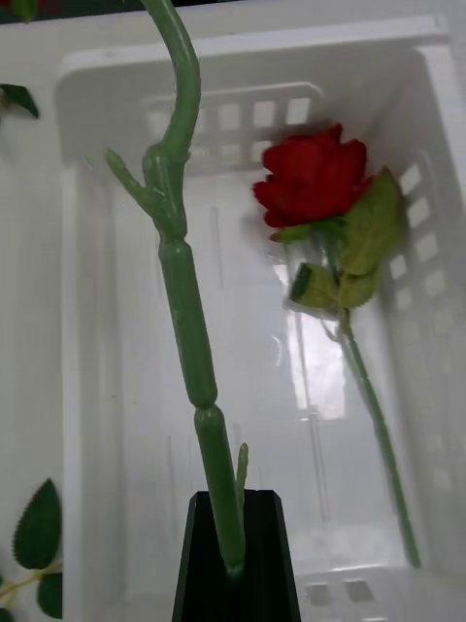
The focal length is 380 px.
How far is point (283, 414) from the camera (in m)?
0.288
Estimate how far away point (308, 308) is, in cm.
30.5
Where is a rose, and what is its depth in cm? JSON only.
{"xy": [320, 176], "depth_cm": 26.3}
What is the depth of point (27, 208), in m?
0.336
